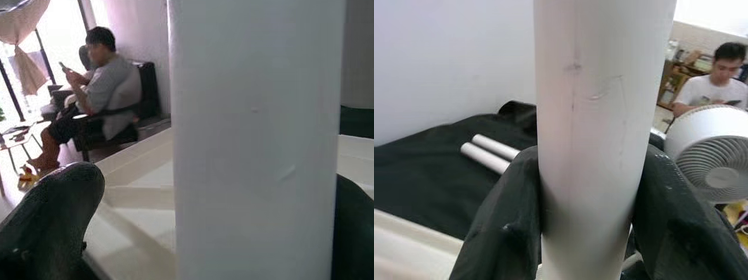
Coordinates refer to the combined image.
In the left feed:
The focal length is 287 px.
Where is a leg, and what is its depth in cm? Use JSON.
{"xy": [259, 154], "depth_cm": 5.6}
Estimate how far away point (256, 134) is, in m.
0.056
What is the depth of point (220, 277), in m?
0.063
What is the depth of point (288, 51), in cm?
5.4
